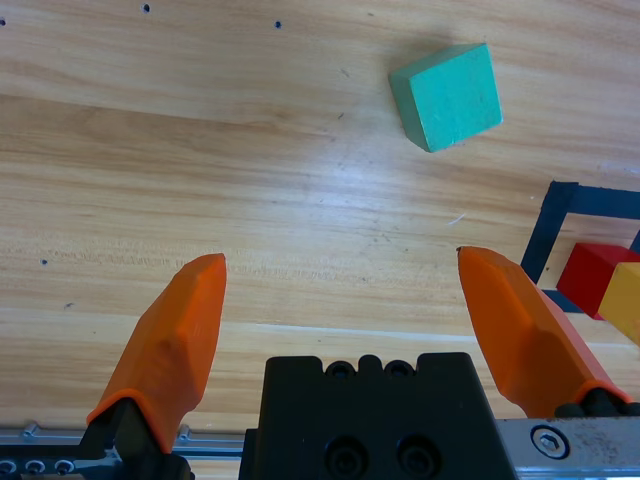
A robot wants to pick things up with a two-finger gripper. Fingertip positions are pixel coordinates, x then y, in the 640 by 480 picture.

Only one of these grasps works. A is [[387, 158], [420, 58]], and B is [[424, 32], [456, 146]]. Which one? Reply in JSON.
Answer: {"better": "B", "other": "finger_hits_object"}

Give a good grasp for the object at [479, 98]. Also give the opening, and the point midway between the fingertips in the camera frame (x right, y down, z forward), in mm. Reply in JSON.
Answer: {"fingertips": [[367, 103], [501, 98]], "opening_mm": 78, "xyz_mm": [66, -80, 221]}

